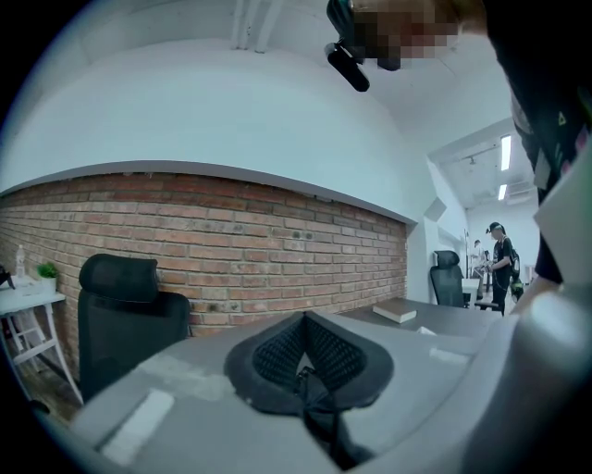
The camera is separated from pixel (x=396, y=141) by 106.8 cm.
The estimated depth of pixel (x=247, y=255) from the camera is 60.3 cm.
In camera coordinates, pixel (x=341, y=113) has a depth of 77.0 cm.
